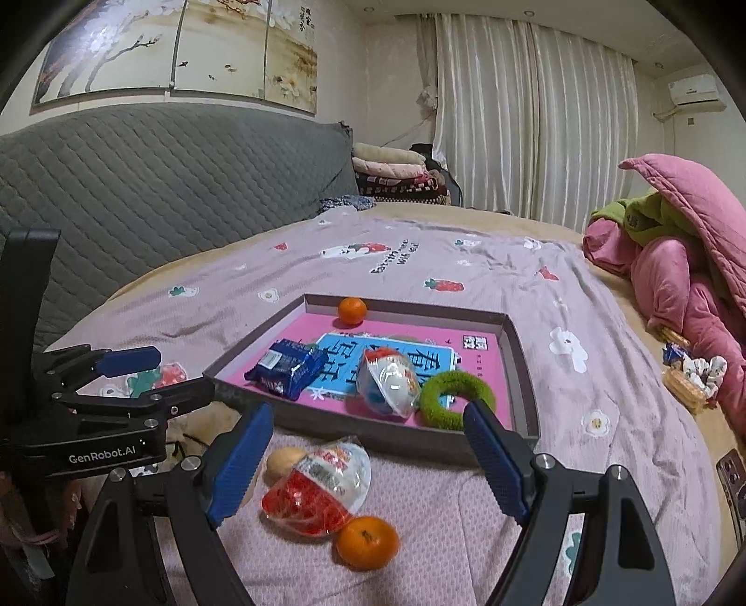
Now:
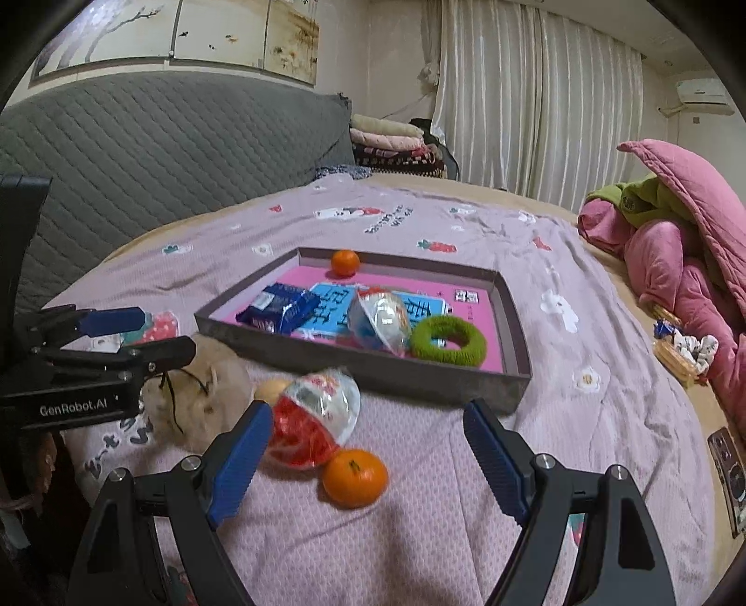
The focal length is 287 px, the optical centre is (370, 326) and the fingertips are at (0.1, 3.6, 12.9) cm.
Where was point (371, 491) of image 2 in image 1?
[383, 556]
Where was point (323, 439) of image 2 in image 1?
[336, 511]
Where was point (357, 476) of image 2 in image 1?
[369, 543]
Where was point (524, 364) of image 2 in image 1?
[533, 422]
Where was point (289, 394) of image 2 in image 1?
[302, 469]
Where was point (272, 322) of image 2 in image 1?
[281, 383]
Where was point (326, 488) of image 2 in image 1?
[340, 552]
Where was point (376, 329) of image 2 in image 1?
[386, 396]
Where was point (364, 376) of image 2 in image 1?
[374, 440]
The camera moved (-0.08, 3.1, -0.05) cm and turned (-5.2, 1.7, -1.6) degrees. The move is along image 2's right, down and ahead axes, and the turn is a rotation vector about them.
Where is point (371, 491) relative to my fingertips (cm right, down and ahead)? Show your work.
Same point in image 1: (383, 556)
Lens distortion: too large to triangulate
Depth by eye ≈ 13.9 cm
Right of the camera ≈ 0.1 cm
Down from the camera ≈ 9.1 cm
Offset = (right, down, depth) − fingertips = (0.1, 9.1, 13.9) − (0.1, 3.6, 12.9) = (0.0, 5.5, 1.0) cm
Would closing now pinch that exact spot? no
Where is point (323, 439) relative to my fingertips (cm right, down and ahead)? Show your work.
Same point in image 1: (336, 511)
Lens distortion: too large to triangulate
Depth by eye ≈ 15.2 cm
Right of the camera ≈ -2.6 cm
Down from the camera ≈ 6.4 cm
Offset = (right, down, depth) − fingertips = (-2.6, 6.4, 15.2) − (0.1, 3.6, 12.9) = (-2.7, 2.8, 2.3) cm
Would closing now pinch that exact spot? no
